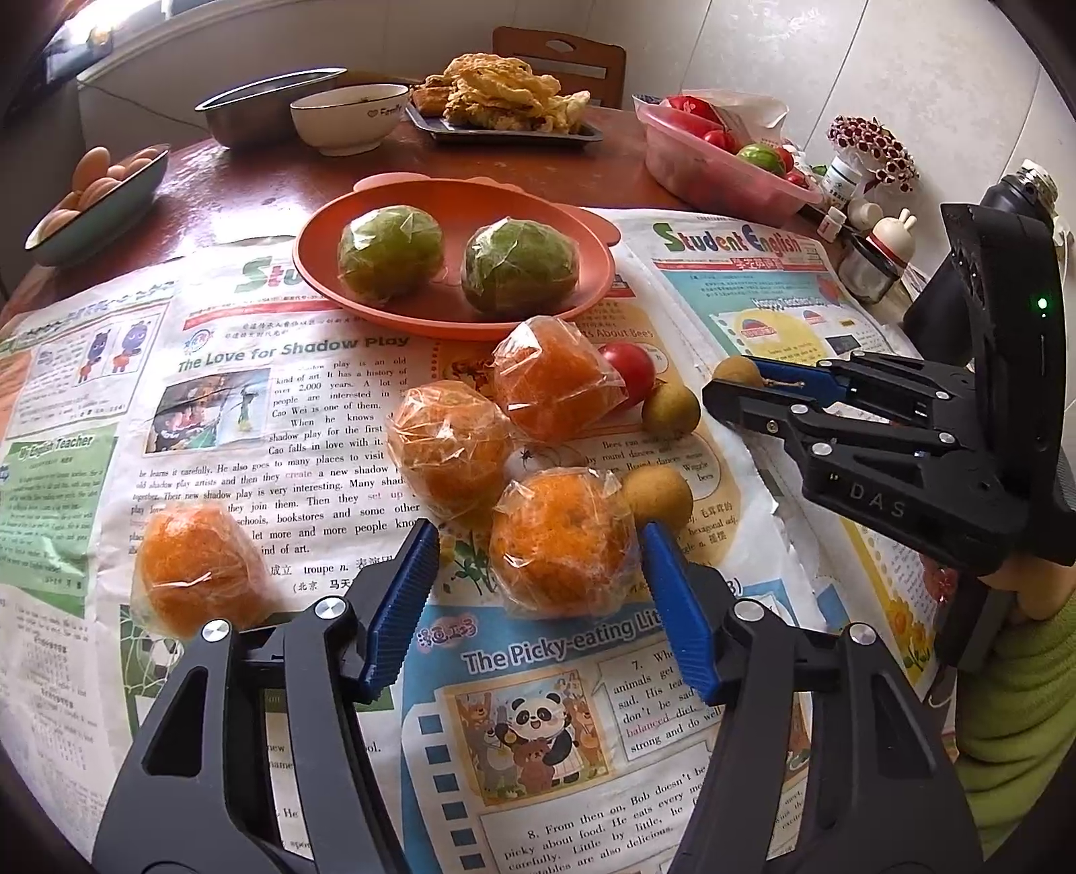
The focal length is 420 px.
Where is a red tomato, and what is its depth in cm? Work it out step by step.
Pixel: (633, 362)
Endpoints: (621, 342), (640, 401)
Apparent size = sqrt((640 - 621)**2 + (401 - 342)**2) = 62 px
Physical size ~ 2.4 cm
Depth = focal length * physical size / apparent size = 420 * 2.4 / 62 = 16.3 cm
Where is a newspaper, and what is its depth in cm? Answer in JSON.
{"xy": [327, 493], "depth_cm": 12.6}
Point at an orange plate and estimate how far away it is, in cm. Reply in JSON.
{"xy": [487, 204], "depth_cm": 22.1}
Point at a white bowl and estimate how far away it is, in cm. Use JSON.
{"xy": [349, 120], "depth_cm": 24.8}
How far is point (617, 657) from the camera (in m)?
0.115
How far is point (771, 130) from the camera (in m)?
0.350
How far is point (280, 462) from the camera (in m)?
0.127
